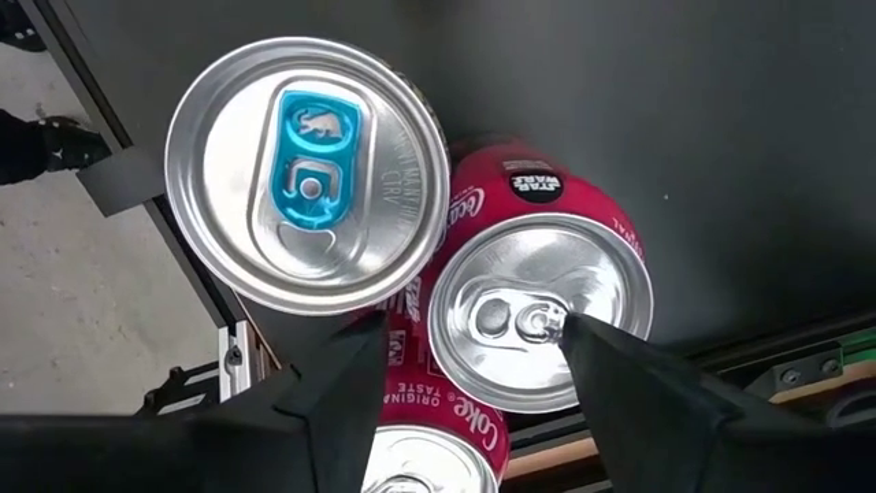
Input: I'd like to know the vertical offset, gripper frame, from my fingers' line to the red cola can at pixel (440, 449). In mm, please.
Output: 40 millimetres down in the tool frame.
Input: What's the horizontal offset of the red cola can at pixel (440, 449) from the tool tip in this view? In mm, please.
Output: Maybe 10 millimetres to the left.
